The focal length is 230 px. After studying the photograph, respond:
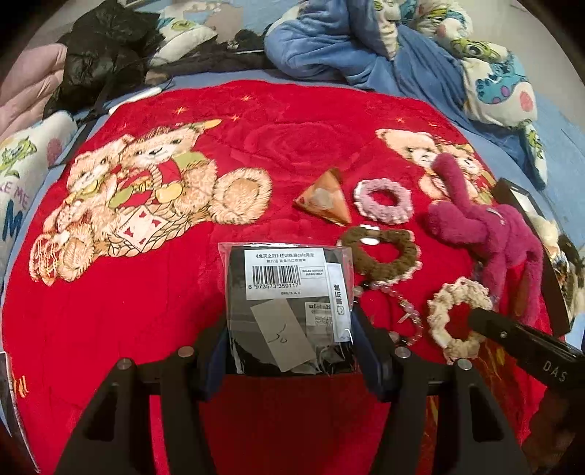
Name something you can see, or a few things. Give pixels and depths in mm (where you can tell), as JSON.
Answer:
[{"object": "red bear-print blanket", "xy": [154, 311], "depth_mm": 158}, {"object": "brown scrunchie", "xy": [380, 261]}, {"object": "clear-wrapped black packet", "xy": [289, 303]}, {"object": "pink scrunchie", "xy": [382, 200], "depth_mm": 253}, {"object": "small orange pyramid-shaped packet", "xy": [325, 202], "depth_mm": 213}]

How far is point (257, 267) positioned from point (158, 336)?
0.12 m

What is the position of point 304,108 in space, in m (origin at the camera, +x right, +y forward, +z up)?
(0.023, 0.386, 0.279)

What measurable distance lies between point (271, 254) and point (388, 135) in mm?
389

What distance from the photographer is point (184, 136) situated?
302mm

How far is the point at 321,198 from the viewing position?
0.21 m

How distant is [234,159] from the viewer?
10.80 inches

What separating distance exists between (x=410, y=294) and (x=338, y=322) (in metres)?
0.13

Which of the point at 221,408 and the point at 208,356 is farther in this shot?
the point at 221,408

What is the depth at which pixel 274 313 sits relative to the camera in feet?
0.31

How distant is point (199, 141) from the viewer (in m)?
0.30

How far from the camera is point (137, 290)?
0.540ft

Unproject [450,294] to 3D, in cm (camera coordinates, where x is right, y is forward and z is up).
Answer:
(15.5, 17.7, -4.5)

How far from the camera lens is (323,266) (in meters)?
0.10

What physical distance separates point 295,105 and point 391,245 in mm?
352

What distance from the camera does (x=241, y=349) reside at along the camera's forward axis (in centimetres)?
9.0

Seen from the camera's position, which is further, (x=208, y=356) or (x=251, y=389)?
(x=251, y=389)

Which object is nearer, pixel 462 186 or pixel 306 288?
pixel 306 288
